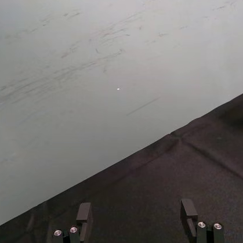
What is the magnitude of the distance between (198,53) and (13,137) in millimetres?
631

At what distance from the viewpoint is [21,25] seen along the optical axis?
572 millimetres

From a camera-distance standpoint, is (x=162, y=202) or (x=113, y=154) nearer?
(x=162, y=202)

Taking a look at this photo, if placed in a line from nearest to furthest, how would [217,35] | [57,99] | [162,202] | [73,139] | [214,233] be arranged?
1. [214,233]
2. [162,202]
3. [57,99]
4. [73,139]
5. [217,35]

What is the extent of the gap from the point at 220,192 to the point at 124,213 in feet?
0.421

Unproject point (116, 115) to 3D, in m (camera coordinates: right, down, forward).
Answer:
(-0.014, -0.019, 0.725)

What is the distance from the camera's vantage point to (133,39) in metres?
0.668

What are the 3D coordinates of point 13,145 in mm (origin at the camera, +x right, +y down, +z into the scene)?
(-305, 67, 653)

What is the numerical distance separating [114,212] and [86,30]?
487 millimetres

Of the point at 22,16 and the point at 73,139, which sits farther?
the point at 73,139

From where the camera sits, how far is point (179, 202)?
11.55 inches

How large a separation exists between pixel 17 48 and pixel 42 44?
63 mm

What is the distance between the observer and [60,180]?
732mm

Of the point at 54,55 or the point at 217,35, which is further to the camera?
the point at 217,35

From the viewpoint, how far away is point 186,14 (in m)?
0.695

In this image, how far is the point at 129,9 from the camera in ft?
2.101

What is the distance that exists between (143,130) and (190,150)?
39.8 centimetres

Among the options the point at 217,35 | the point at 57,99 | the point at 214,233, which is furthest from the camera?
the point at 217,35

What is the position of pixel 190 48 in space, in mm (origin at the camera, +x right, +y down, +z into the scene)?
(227, -238, 734)

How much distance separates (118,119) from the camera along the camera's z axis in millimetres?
730

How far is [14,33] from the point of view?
1.878ft

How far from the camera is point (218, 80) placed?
31.80 inches

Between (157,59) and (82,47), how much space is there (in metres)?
0.233
